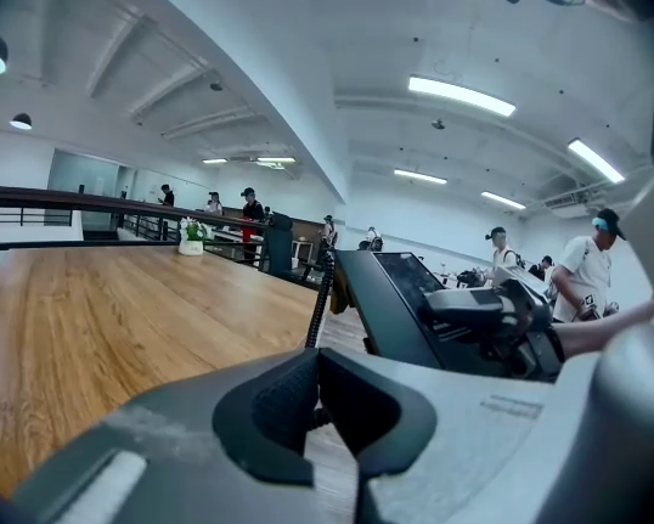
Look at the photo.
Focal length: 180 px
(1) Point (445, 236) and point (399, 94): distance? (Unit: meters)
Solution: approximately 3.37 metres
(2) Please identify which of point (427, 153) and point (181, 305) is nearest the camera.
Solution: point (181, 305)
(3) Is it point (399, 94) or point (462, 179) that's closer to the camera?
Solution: point (399, 94)
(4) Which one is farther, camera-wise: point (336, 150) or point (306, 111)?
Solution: point (336, 150)
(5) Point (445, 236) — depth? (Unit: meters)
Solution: approximately 4.17 metres
